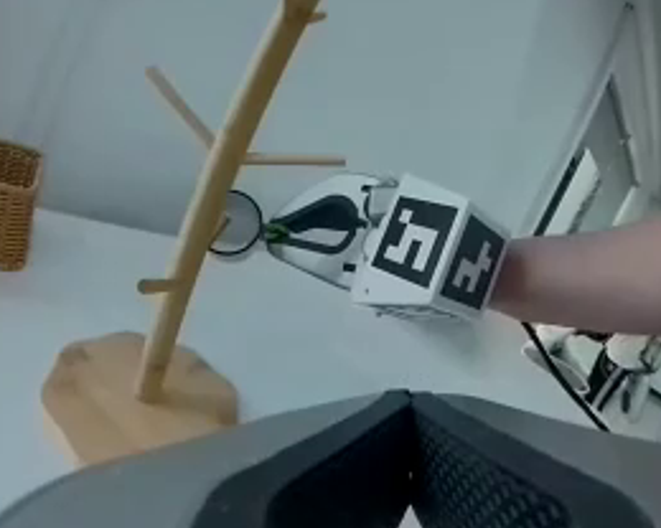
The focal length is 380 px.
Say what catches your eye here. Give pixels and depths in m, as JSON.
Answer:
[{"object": "tree", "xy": [209, 189], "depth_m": 0.244}]

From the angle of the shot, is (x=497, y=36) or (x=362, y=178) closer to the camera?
(x=362, y=178)

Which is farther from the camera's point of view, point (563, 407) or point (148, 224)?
point (148, 224)

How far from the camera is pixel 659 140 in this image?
2.61 metres

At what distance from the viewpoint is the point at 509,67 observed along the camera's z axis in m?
1.10

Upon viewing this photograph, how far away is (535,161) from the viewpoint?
1.55m

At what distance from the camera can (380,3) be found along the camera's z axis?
2.399ft

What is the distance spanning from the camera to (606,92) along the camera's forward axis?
2.20 m

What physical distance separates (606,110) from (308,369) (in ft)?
10.27

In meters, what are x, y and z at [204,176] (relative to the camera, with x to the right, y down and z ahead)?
(-0.082, -0.055, 0.244)

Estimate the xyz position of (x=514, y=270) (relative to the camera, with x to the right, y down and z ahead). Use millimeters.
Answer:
(141, 8, 274)

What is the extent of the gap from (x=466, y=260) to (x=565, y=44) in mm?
1616

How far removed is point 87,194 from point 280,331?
0.44m

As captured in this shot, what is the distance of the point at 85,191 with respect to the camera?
63.4 centimetres

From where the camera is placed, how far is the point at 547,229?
2.81m

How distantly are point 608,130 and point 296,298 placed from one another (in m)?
3.23

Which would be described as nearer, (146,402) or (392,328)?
(146,402)

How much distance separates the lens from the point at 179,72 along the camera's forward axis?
0.61 meters
